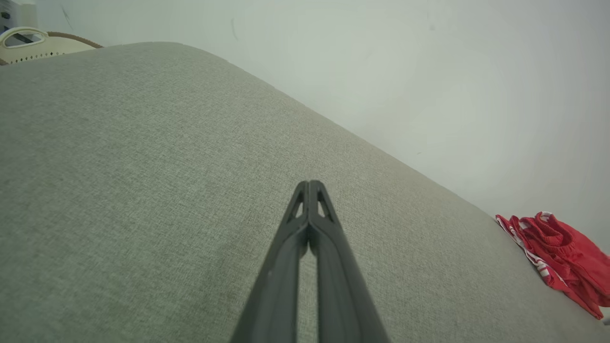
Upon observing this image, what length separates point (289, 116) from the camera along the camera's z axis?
0.335 meters

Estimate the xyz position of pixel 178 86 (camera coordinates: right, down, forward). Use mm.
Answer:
(-145, -92, 268)

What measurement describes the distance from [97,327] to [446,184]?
28.47 inches

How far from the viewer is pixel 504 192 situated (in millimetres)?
620

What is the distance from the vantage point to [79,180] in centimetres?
14.8

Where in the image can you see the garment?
(562,252)

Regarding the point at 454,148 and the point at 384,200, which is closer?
the point at 384,200

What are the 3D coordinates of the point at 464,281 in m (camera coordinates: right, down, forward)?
(0.177, 0.127, 0.246)

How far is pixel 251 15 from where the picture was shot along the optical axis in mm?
492

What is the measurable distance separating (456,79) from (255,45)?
0.453 metres

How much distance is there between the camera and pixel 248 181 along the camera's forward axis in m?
0.205

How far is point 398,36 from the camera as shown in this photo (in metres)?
0.475

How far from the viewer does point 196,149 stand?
0.206 m

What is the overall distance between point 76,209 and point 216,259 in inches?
3.52

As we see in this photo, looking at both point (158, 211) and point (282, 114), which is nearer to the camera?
point (158, 211)

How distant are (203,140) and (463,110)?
0.572 metres

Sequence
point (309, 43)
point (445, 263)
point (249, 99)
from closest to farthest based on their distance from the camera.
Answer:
point (445, 263) → point (249, 99) → point (309, 43)

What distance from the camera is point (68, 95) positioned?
0.632 feet
